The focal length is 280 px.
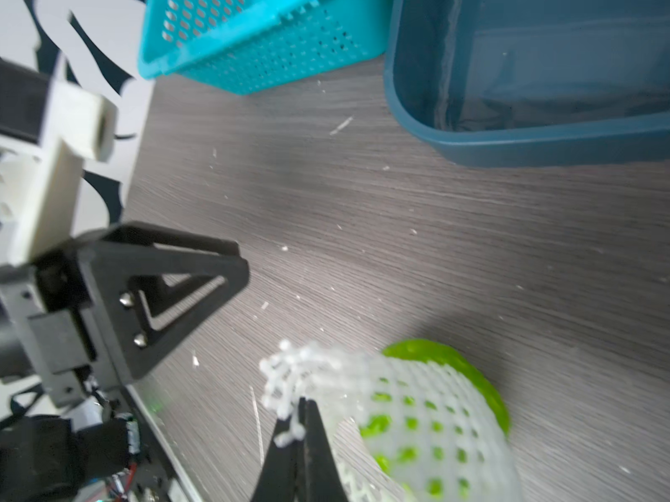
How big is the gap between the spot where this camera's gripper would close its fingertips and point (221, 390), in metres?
0.247

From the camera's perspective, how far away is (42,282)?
10.6 cm

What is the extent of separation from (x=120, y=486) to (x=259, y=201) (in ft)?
1.311

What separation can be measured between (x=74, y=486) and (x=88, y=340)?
1.038ft

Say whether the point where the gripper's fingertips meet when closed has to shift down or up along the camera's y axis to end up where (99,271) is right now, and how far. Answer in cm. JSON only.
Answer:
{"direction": "up", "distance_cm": 4.3}

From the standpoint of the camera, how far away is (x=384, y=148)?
23.2 cm

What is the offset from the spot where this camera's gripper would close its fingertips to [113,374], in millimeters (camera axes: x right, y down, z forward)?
(-94, 3, 27)

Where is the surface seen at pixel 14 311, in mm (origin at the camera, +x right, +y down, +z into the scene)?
(-132, 23, 100)

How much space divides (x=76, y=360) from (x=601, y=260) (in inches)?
10.14

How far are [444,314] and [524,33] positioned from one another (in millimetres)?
170

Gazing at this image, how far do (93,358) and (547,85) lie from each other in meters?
0.279

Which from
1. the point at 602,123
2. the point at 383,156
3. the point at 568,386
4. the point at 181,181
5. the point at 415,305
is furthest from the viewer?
the point at 181,181

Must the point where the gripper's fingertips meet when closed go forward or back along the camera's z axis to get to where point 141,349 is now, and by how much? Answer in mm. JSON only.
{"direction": "forward", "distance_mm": 34}

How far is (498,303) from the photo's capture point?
181 millimetres

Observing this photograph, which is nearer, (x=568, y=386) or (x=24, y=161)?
(x=24, y=161)

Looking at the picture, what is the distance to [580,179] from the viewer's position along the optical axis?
6.69 inches

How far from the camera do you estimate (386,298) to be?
8.48 inches

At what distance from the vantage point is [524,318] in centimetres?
17.3

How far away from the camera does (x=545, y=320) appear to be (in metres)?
0.169

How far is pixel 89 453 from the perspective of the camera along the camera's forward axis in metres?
0.303

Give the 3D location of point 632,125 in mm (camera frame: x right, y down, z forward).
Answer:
(102, -41, 111)

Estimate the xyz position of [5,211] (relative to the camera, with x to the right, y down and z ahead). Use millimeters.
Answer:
(-165, -19, 121)

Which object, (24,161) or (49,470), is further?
(49,470)

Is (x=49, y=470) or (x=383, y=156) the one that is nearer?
(x=383, y=156)

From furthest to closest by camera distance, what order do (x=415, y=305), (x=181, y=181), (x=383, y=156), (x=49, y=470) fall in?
(x=181, y=181) → (x=49, y=470) → (x=383, y=156) → (x=415, y=305)

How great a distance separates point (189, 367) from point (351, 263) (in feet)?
0.820

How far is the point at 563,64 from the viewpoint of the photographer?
0.178 metres
